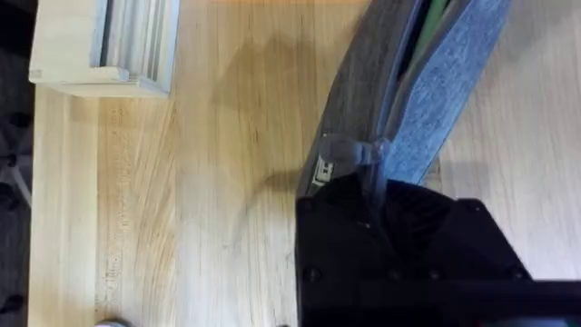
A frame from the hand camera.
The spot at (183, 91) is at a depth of 322 mm.
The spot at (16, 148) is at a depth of 1560 mm.
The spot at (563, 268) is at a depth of 224 mm.
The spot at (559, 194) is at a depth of 228 mm.
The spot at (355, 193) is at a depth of 165 mm.
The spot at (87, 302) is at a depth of 336 mm.
